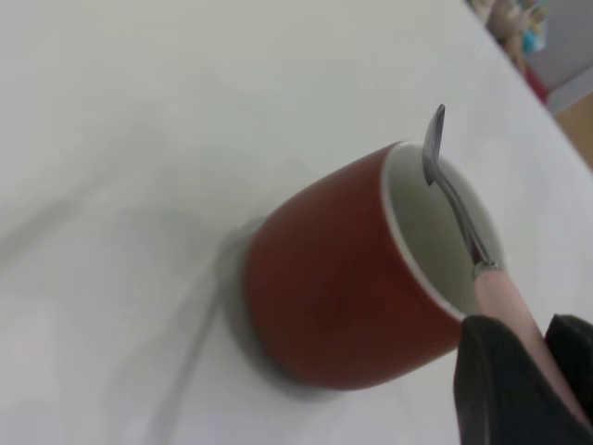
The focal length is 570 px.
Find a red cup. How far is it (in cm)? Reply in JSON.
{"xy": [348, 314], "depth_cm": 20.4}
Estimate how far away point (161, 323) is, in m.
0.221
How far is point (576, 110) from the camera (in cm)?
152.2
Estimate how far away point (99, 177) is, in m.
0.229
